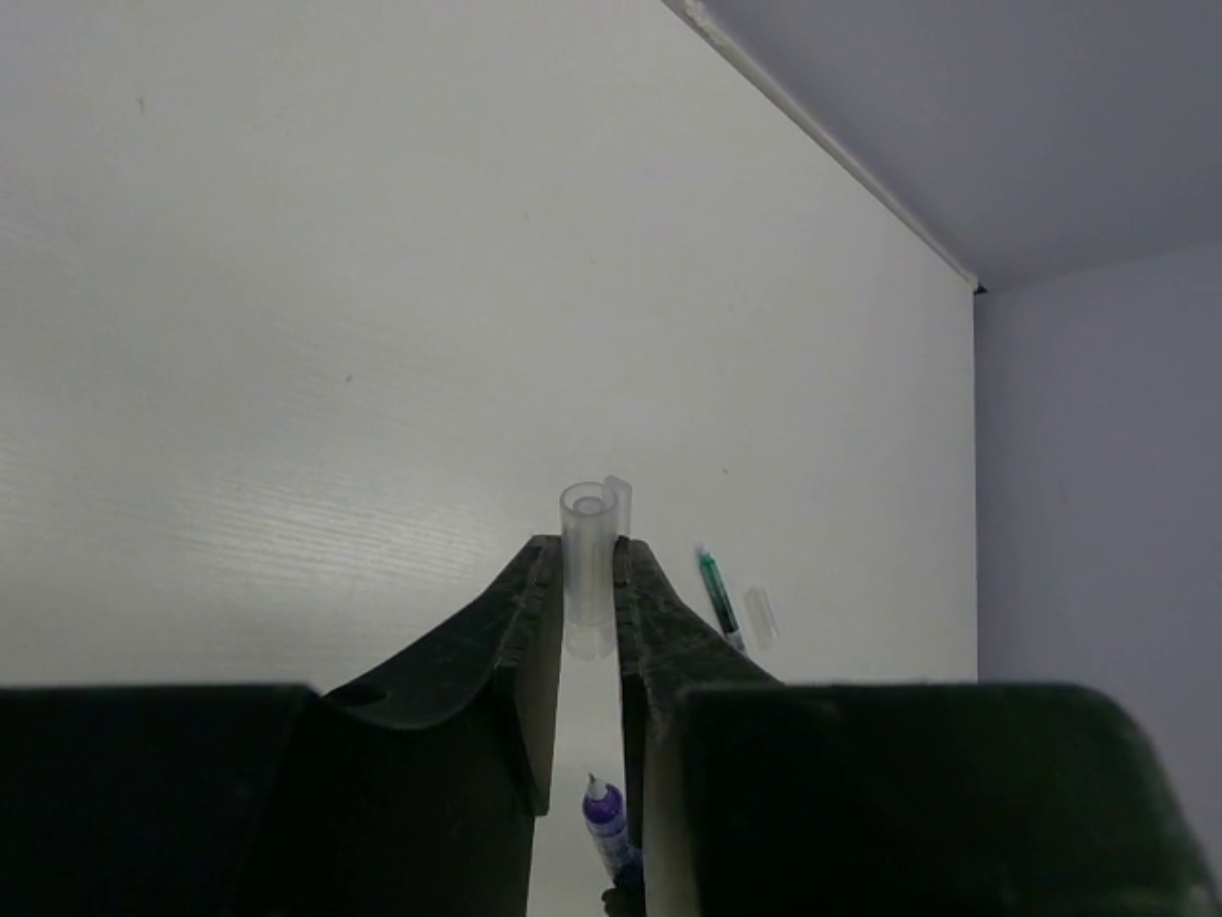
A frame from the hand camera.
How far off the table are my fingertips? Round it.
0.20 metres.

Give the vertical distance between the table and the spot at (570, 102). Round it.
0.00 metres.

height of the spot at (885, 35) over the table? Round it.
0.08 metres.

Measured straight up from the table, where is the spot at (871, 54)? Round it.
0.07 metres.

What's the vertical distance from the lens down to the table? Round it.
0.32 metres.

